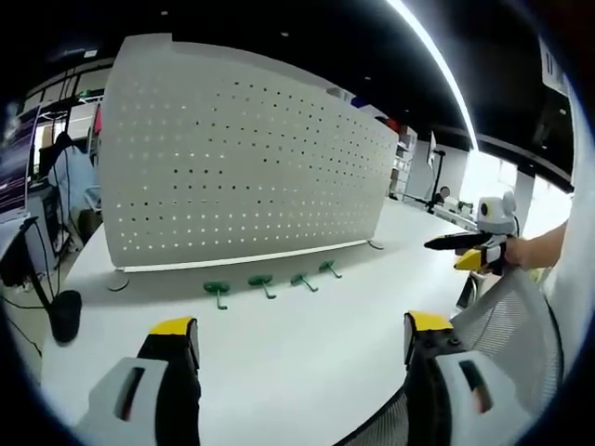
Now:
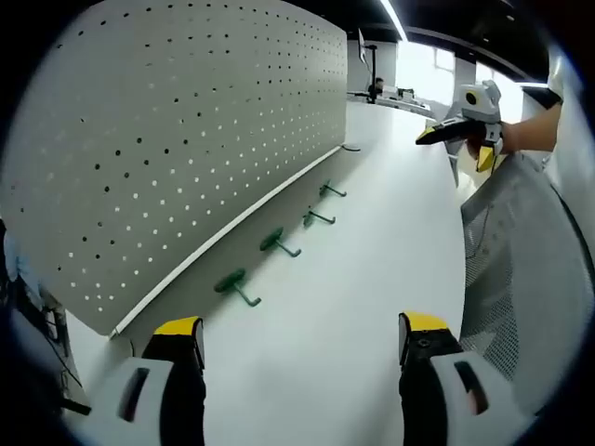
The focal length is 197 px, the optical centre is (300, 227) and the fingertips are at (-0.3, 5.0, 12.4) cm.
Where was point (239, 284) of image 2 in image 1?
[220, 293]
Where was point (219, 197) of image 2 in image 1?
[241, 236]
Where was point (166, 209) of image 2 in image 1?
[203, 222]
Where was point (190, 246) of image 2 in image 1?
[206, 256]
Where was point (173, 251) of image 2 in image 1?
[194, 250]
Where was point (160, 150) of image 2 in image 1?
[216, 184]
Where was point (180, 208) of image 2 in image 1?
[212, 227]
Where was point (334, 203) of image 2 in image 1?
[325, 280]
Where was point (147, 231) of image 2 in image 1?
[184, 228]
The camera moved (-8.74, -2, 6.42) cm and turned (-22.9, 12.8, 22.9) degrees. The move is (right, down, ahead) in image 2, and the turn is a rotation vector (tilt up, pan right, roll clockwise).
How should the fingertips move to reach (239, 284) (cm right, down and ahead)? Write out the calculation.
Match in image 1: (220, 293)
Lens distortion: small
Corrected for the turn = (220, 293) rotated by (22.9, -12.8, -22.9) degrees = (192, 251)
Disparity in x = 192 - 239 = -47 px
Pixels from centre = 192 - 300 = -108 px
Depth = (focal length · move right - pixels from centre · move ahead) / disparity = (197 · (-8.74) - (-108) · 6.42) / (-47) = (-1721.78 - (-693.36)) / (-47) = -1028.42 / (-47) = 21.9 cm
Right of the camera ≈ -7.2 cm
Down from the camera ≈ 6.8 cm
From the fingertips = (right, down, depth) - fingertips = (-7.2, 6.8, 21.9) - (-0.3, 5.0, 12.4) = (-6.9, 1.8, 9.5) cm
Between the fingers? no
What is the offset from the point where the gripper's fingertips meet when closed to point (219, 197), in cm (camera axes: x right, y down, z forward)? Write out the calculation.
Match in image 1: (241, 236)
Lens distortion: too large to triangulate
Depth by eye ≈ 25.8 cm
Right of the camera ≈ -11.2 cm
Down from the camera ≈ -4.2 cm
From the fingertips = (right, down, depth) - fingertips = (-11.2, -4.2, 25.8) - (-0.3, 5.0, 12.4) = (-10.9, -9.2, 13.4) cm
Between the fingers? no
